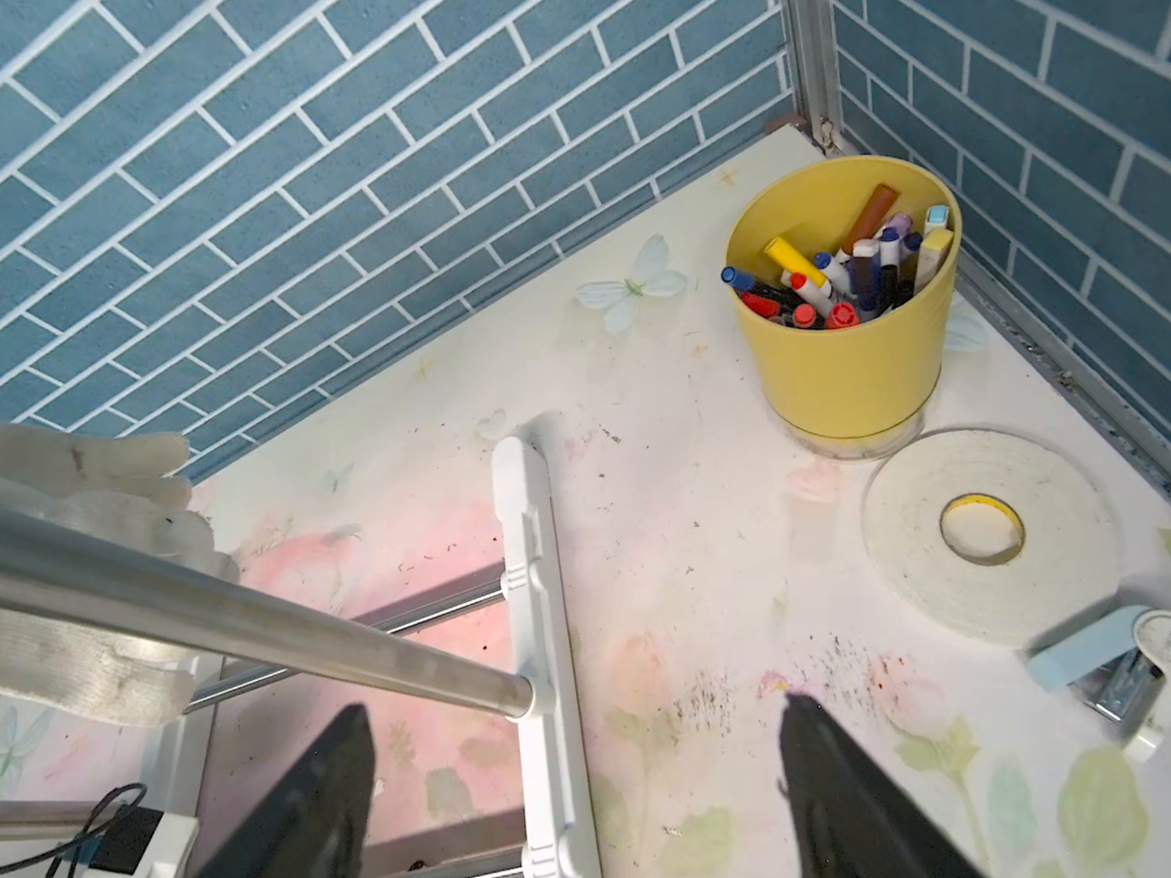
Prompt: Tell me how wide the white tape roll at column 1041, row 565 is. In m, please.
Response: About 0.124 m.

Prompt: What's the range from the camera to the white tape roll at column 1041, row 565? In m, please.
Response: It's roughly 0.325 m from the lens.

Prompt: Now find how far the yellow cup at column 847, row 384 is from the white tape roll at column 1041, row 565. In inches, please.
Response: About 5.7 in apart.

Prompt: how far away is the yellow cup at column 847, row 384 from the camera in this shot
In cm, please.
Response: It's roughly 32.4 cm from the lens.

